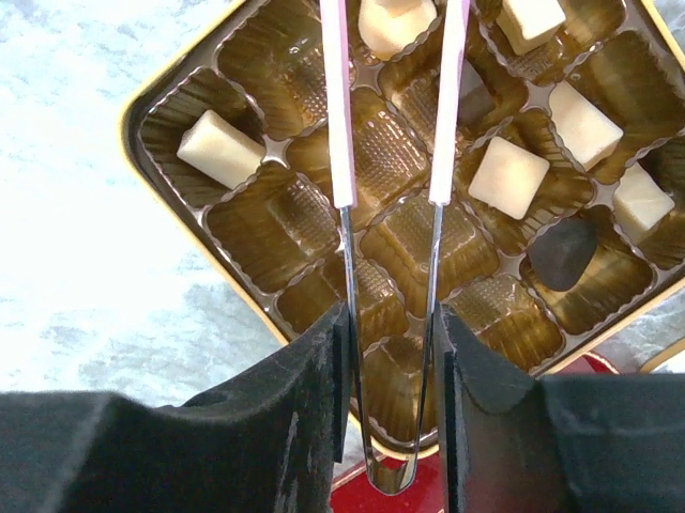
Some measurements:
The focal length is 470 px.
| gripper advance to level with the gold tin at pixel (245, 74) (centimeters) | 9 |
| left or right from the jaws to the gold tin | left |
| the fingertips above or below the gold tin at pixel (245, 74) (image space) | below |
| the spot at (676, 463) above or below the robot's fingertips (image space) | below |
